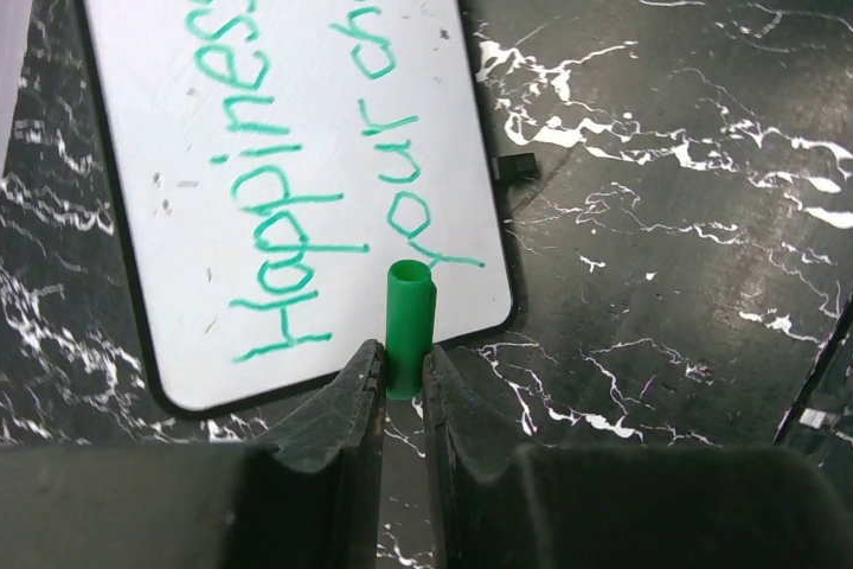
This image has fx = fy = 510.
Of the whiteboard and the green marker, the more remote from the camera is the whiteboard.
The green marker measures 0.012 m across.
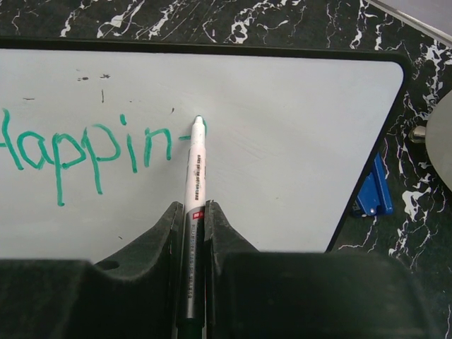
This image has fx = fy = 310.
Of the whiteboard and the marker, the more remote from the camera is the whiteboard.
